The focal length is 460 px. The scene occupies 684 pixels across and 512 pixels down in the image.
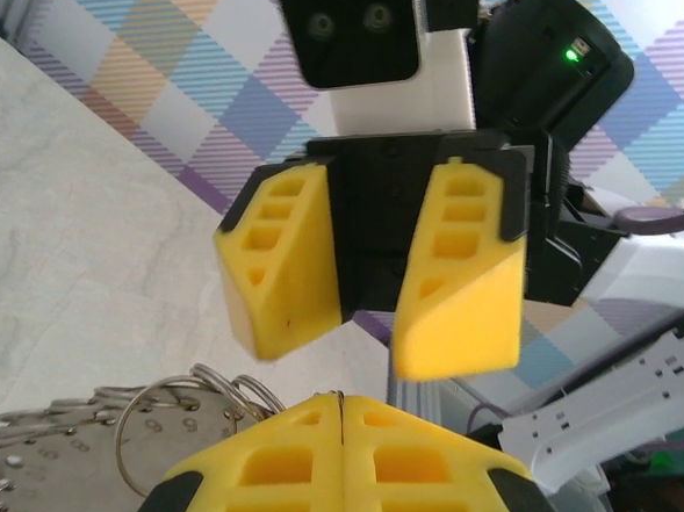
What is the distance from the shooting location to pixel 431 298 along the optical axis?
0.312 ft

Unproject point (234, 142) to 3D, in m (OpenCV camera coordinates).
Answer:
(-0.160, -0.169, 0.673)

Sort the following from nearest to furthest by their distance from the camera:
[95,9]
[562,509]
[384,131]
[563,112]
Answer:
1. [384,131]
2. [563,112]
3. [95,9]
4. [562,509]

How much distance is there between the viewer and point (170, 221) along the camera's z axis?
56.5 cm

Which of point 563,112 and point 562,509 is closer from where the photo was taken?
point 563,112

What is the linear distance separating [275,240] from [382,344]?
0.673 m

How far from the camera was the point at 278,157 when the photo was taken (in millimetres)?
677

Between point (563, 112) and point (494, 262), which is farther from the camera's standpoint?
point (563, 112)

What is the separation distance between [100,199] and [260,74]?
271 mm

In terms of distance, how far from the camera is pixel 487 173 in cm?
12.5

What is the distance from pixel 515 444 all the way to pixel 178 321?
0.368 meters

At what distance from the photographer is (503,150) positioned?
13.2 centimetres

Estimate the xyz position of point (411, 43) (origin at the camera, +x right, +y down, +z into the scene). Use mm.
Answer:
(22, -66, 140)

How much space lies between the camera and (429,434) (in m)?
0.074

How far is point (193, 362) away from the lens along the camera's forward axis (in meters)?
0.452

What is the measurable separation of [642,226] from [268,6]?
0.519 metres

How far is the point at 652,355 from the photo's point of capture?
42.1cm

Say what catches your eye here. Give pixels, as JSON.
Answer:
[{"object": "keys", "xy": [55, 456]}]
